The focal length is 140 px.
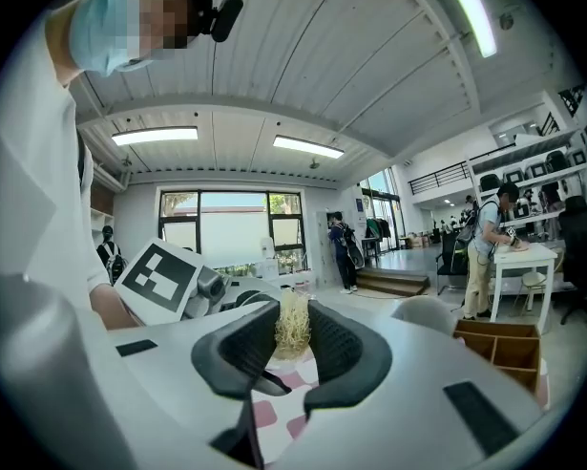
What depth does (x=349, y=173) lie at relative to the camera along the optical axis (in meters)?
3.692

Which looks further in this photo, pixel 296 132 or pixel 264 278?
pixel 264 278

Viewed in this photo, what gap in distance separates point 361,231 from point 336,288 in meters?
2.297

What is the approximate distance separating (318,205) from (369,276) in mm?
2283

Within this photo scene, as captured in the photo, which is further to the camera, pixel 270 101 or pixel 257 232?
pixel 257 232

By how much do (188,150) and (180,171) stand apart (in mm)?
830

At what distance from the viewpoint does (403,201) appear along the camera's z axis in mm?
5060

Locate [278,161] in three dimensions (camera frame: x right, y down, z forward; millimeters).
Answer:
(-337, -1594, 2924)

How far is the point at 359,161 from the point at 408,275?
280.0 centimetres

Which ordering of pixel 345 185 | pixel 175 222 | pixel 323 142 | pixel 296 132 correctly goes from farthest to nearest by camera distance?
pixel 345 185 → pixel 175 222 → pixel 323 142 → pixel 296 132

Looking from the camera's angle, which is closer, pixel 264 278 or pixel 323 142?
pixel 323 142

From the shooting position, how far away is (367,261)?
4.268m

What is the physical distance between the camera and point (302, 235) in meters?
4.052

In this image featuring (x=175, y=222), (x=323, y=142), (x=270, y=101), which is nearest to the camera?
(x=270, y=101)

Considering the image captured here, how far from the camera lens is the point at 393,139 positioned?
218.5 cm

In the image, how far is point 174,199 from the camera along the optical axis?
9.171 feet

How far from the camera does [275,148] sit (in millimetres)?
2438

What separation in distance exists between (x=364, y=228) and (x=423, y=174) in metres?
3.971

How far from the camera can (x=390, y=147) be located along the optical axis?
2.452 meters

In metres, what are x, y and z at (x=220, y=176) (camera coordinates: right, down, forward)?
(-1.648, -1.322, 2.925)

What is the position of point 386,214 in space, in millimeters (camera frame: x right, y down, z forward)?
(3660, -794, 5078)

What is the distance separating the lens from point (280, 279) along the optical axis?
3.072 m

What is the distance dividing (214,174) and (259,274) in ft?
8.485
